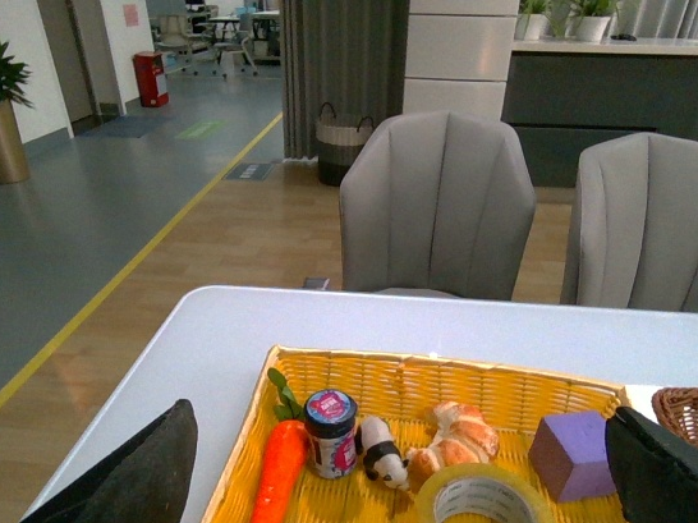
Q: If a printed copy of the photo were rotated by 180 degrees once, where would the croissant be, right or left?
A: left
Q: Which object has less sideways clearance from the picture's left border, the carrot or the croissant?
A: the carrot
